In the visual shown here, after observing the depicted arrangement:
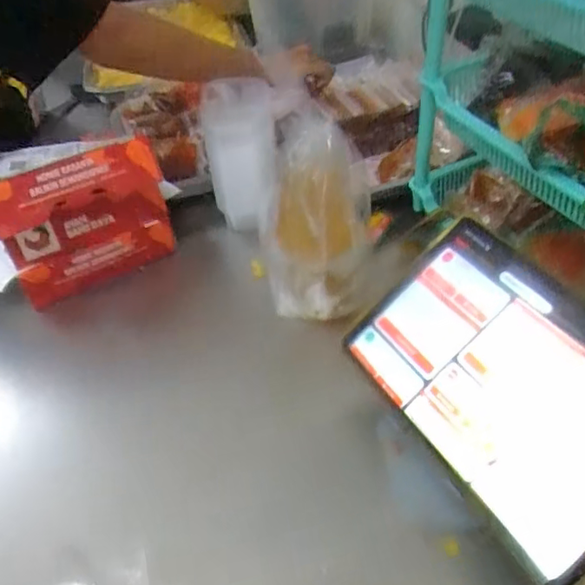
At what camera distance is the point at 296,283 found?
600mm

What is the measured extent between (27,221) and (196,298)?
0.280 metres

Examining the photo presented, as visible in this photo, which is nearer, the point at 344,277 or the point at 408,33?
the point at 344,277

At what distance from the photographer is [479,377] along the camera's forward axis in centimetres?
46.4

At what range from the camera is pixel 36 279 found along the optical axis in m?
0.656

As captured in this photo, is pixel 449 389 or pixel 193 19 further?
pixel 193 19

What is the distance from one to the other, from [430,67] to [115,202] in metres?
0.367

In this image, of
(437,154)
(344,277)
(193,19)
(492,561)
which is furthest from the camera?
(193,19)

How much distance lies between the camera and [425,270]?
20.01 inches

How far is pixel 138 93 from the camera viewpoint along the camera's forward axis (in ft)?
3.031

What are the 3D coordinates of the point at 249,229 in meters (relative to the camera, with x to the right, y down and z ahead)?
(-0.056, -0.082, 0.758)

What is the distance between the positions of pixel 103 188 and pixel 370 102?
48.7 centimetres

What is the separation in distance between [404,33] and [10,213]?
0.721 meters

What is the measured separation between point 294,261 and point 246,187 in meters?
0.181

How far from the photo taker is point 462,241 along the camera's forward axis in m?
0.508

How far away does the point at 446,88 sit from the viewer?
62.6 cm

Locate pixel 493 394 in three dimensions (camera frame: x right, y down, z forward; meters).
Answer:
(0.159, 0.081, 0.460)

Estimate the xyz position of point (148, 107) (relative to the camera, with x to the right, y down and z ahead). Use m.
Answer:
(-0.219, -0.283, 0.886)

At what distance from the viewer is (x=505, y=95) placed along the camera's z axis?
0.626 m

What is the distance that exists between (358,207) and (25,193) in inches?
13.29

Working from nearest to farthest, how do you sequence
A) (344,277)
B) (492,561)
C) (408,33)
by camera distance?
(492,561)
(344,277)
(408,33)

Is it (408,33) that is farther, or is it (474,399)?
(408,33)

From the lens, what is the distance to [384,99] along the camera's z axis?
0.943 metres
